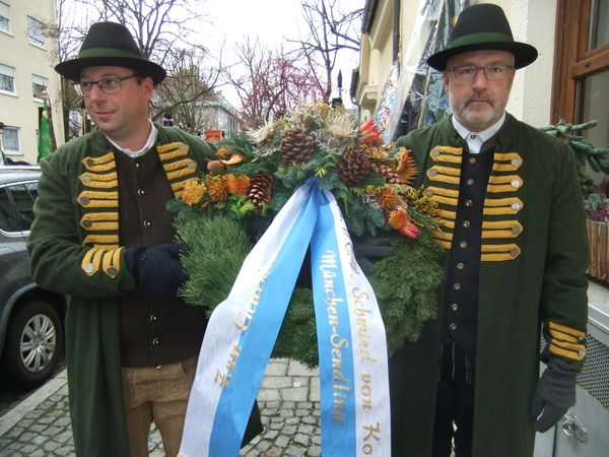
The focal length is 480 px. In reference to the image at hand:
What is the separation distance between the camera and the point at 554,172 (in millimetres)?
1911

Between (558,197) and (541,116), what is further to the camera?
(541,116)

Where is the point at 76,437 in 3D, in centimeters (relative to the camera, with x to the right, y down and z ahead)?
(-98, 90, 208)

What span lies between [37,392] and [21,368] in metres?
0.30

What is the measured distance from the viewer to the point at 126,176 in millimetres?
2119

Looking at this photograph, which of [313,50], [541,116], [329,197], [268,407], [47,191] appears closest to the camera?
[329,197]

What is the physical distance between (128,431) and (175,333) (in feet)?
1.60

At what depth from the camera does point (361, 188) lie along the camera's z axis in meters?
1.68

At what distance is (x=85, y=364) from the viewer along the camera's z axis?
6.61ft

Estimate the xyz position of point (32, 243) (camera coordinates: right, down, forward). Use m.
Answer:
(-1.10, 0.06, 1.95)

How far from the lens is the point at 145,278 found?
5.87ft

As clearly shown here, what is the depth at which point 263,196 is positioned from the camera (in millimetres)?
1704

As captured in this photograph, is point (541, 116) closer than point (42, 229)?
No

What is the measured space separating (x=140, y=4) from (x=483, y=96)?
60.7 feet

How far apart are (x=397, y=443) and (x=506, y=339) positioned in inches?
26.2

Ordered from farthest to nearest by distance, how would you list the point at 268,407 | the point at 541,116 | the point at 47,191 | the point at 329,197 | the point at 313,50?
the point at 313,50 > the point at 268,407 > the point at 541,116 > the point at 47,191 > the point at 329,197

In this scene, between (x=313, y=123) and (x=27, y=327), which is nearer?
(x=313, y=123)

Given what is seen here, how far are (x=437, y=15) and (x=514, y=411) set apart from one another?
10.5ft

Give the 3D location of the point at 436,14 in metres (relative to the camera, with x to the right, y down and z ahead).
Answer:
(1.09, -1.76, 3.98)

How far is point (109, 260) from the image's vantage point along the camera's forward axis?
184 centimetres

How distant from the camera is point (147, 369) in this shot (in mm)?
2102

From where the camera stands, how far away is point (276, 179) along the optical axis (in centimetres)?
178

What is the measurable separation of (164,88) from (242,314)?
24828 millimetres
